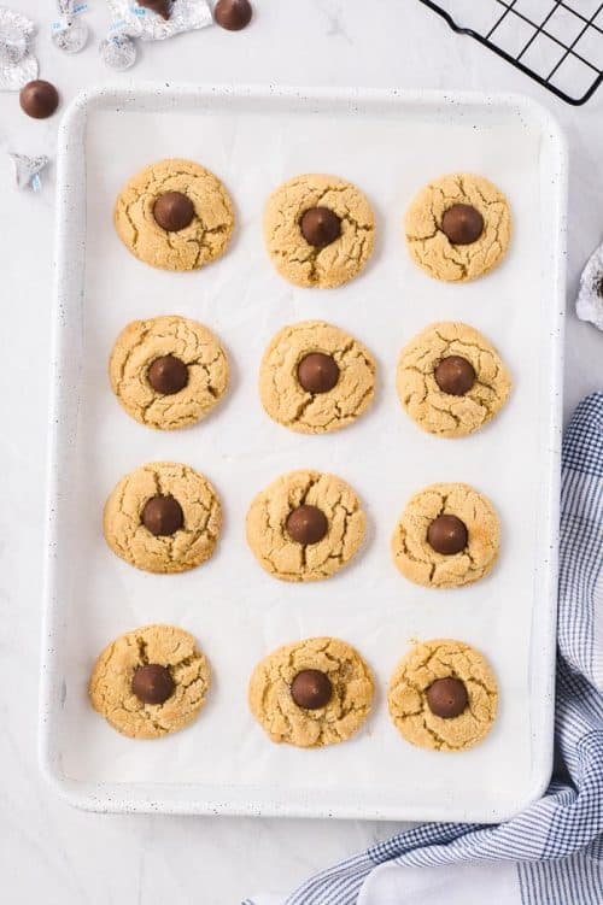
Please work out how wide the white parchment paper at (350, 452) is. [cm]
roughly 24.5 cm
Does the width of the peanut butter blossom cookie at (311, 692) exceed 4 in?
no
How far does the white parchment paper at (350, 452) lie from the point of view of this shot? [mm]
831 mm or so.
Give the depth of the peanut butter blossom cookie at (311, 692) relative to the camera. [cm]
Estimated at 80.5 cm.
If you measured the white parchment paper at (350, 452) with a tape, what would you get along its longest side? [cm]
around 37.2 cm
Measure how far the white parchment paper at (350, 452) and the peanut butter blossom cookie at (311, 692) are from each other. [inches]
The distance is about 5.1 in.
